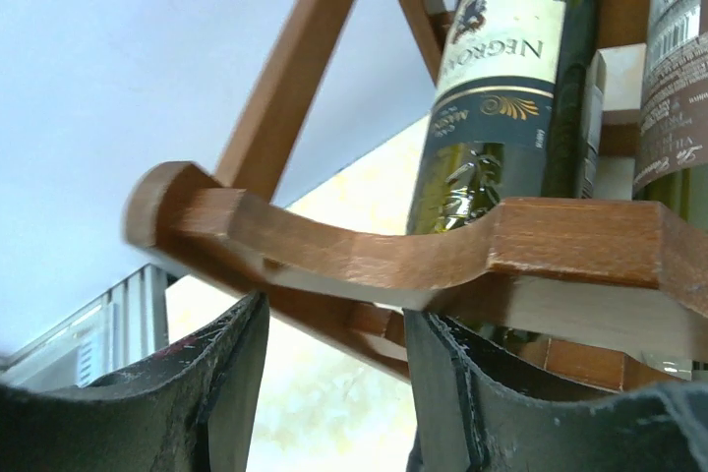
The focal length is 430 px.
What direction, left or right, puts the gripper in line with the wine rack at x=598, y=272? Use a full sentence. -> In this image, the wine rack at x=598, y=272 sits on the gripper's right.
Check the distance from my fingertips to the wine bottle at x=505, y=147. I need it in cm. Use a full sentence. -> The gap between the jaw tips and the wine bottle at x=505, y=147 is about 9.0 cm.
